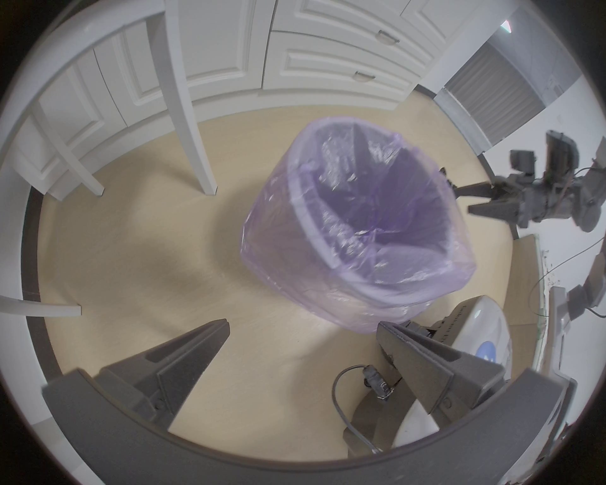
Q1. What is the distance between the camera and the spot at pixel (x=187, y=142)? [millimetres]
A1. Looks like 194mm.

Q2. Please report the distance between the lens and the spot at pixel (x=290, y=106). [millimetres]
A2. About 495mm from the camera.

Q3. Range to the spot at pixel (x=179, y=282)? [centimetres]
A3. Roughly 28.3cm from the viewpoint.

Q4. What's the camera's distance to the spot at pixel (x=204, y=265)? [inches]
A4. The depth is 12.0in.

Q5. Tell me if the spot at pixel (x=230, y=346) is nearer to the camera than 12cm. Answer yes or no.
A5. no

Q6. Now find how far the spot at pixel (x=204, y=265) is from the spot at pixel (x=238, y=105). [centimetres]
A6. Just about 49.1cm.

